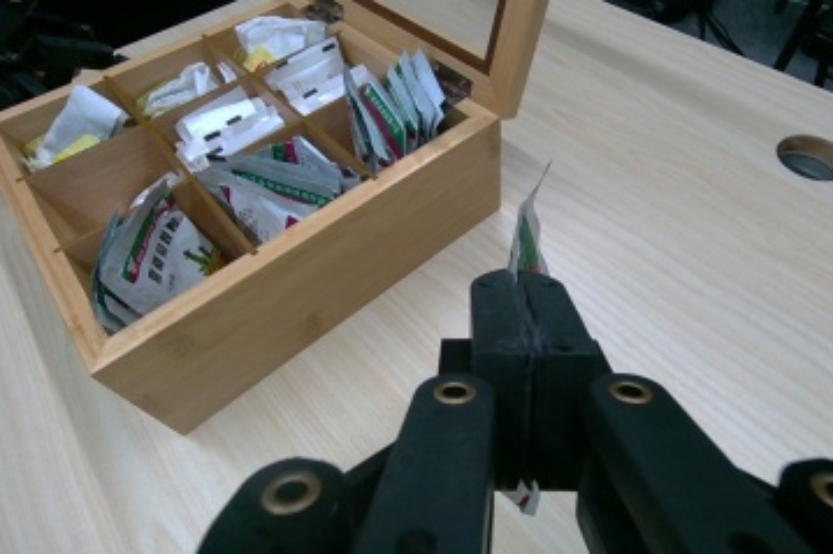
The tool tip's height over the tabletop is 16 centimeters.
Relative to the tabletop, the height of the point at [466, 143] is 7 centimeters.
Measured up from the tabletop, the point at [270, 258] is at 7 centimeters.
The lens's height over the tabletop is 25 centimeters.
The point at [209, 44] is 7 centimeters above the tabletop.
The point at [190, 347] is 6 centimeters above the tabletop.
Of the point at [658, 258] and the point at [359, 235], the point at [658, 258] is lower.
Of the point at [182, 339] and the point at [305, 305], the point at [182, 339] is higher.
